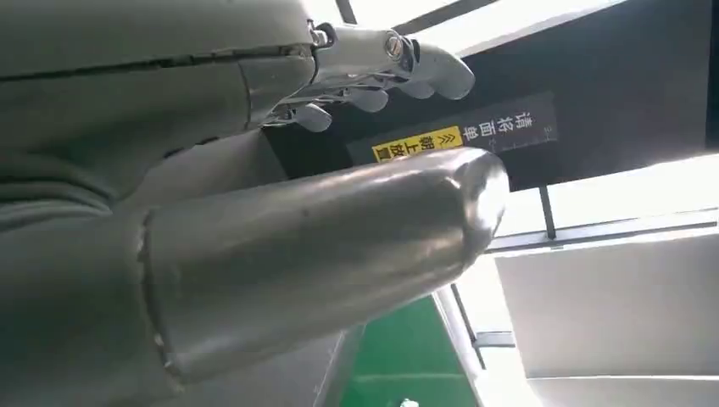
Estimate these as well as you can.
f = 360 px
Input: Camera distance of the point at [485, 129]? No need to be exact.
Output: Its depth is about 290 millimeters.
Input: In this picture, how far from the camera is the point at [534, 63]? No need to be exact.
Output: Somewhere near 256 millimeters.
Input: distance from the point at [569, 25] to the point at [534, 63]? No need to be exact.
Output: Around 30 millimeters, point to point.
